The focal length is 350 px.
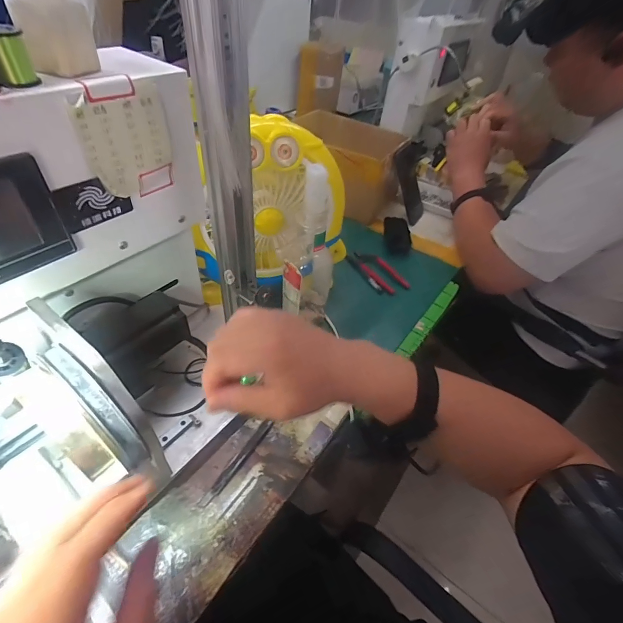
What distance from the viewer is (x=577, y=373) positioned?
775 millimetres

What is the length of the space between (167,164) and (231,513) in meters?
0.363

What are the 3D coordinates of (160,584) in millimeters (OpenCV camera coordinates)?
(-140, 252, 323)

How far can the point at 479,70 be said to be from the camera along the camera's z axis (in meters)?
1.008

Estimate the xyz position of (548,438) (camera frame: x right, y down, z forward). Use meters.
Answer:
(0.222, 0.119, 0.327)

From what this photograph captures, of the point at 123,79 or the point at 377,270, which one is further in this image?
the point at 377,270

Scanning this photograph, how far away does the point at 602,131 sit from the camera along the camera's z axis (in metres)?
0.557

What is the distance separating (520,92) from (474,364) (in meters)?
0.770

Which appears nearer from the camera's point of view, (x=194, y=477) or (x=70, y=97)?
(x=70, y=97)

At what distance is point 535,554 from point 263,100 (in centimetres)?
129.7

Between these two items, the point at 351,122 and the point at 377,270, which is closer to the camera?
the point at 377,270

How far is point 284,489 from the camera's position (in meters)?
0.391

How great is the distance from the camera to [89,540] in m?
0.186

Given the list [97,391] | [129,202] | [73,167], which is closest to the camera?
[97,391]

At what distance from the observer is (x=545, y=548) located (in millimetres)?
278

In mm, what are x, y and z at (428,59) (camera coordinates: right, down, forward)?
(255, -549, 761)

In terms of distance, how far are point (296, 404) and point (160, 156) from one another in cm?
26.1

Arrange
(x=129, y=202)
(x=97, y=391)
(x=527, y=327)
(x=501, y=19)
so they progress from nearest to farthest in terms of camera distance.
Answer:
(x=97, y=391) < (x=129, y=202) < (x=501, y=19) < (x=527, y=327)

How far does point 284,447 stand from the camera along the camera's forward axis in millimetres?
424

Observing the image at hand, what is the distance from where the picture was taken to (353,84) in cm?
125.4

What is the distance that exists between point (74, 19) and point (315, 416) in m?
0.436

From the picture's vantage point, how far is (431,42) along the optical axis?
2.412 feet

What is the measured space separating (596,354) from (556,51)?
60.1 cm
